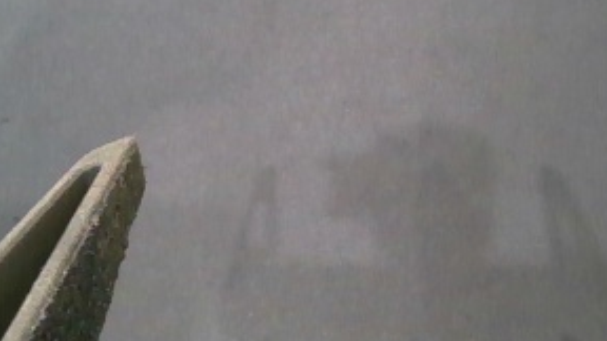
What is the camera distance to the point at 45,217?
0.331ft

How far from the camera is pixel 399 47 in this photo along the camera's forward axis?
0.27 metres

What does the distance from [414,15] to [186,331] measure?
0.496 ft

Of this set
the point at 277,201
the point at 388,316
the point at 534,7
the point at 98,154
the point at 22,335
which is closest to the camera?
the point at 22,335

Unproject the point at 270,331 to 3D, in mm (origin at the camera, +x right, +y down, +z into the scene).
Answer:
(-11, 54, 230)

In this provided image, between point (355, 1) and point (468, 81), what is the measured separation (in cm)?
5.9

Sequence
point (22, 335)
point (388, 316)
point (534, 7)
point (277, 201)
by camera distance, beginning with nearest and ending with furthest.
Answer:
point (22, 335) → point (388, 316) → point (277, 201) → point (534, 7)

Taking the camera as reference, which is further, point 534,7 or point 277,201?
point 534,7

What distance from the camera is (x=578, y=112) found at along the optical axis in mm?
251

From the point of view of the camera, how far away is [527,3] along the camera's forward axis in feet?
0.90

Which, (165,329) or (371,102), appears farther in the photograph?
(371,102)

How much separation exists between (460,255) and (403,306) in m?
0.03

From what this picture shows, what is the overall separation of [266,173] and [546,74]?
0.11m

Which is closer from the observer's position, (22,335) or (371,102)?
(22,335)

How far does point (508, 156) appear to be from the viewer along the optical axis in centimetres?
24.6

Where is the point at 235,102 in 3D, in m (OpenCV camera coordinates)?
(-0.026, -0.027, 0.270)

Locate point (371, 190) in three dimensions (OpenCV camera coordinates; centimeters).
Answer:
(2.5, 0.7, 24.8)

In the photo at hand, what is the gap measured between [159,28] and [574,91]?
0.552 feet

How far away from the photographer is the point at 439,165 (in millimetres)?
248

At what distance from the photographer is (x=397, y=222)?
0.792 feet

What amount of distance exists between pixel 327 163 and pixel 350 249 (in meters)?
0.04

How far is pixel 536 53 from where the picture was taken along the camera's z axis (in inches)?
10.36

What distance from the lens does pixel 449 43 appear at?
270 millimetres
